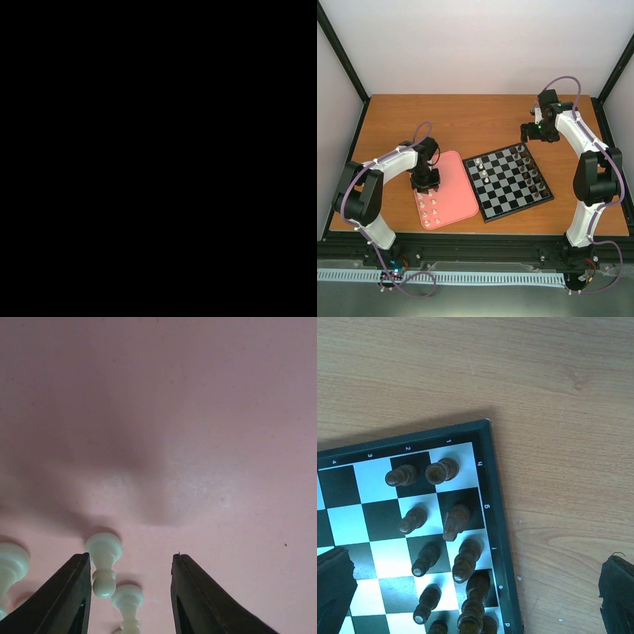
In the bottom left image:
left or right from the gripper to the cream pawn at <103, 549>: left
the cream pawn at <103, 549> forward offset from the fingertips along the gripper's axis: 1cm
